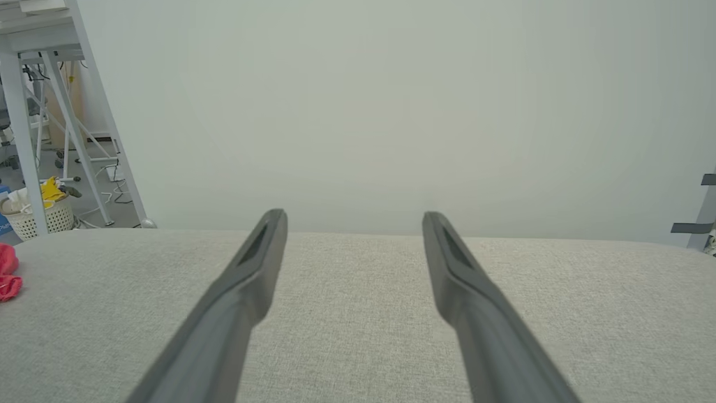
Q1. I need the depth offset of pixel [47, 124] relative to pixel [564, 116], please. Answer in centimetres.
A1. around 157.0 cm

Q2. Ranking pixel [362, 19] and pixel [373, 307] by distance from the camera, which comes out farther?
A2. pixel [362, 19]

Q3. the depth at pixel [50, 24] in centimetres?
A3. around 81.1 cm

